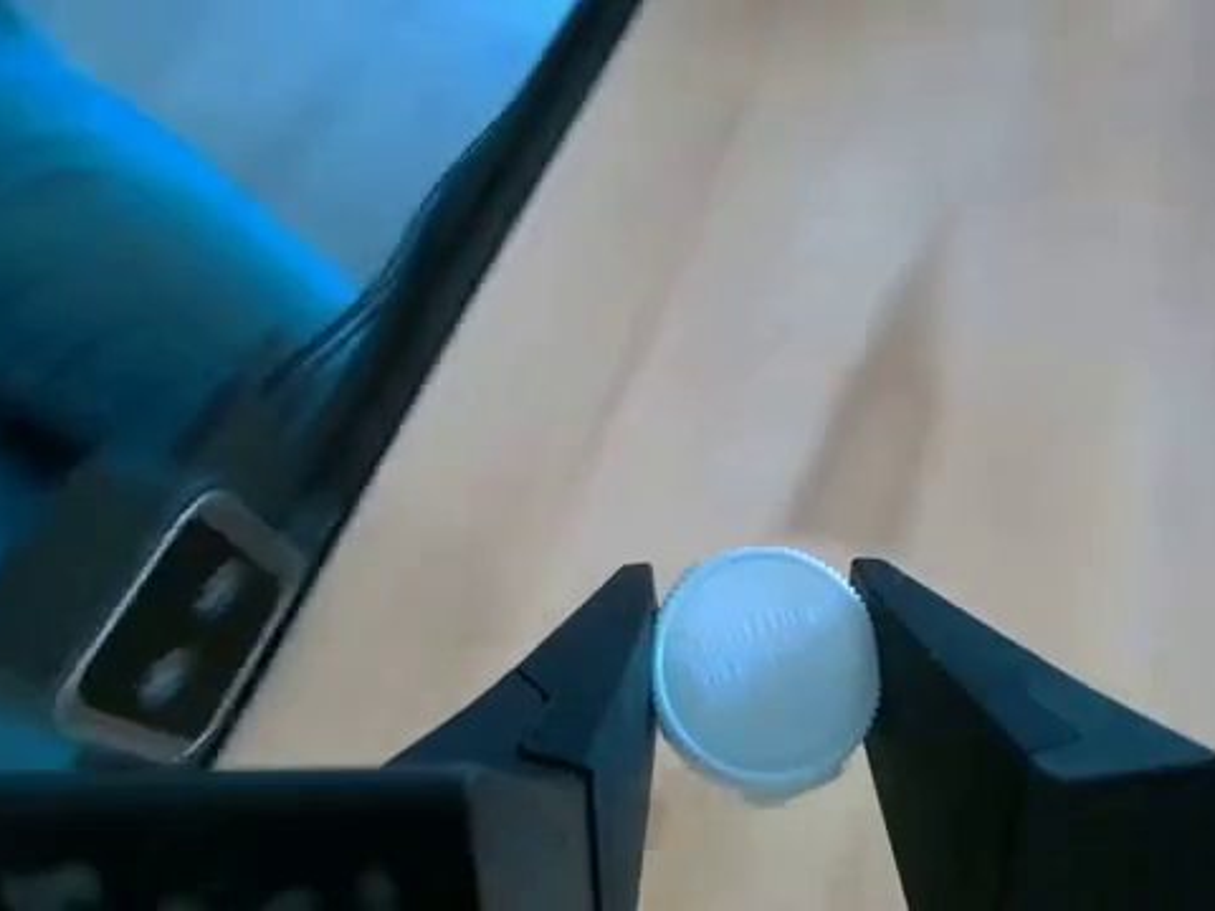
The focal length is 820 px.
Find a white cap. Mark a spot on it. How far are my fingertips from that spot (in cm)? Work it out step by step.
Where the fingertips would meet: at (758, 594), depth ~ 10.9 cm
White cap: at (768, 646), depth ~ 9.1 cm
Forward = object depth - fingertip depth = 9.1 - 10.9 = -1.8 cm
Right of the fingertips ~ -0.1 cm
Down from the fingertips ~ 0.3 cm
Distance = sqrt(forward**2 + right**2 + down**2) = sqrt((-1.8)**2 + (-0.1)**2 + 0.3**2) = 1.8 cm
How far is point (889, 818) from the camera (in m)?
0.087
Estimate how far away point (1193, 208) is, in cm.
25.8
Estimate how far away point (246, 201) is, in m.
0.523
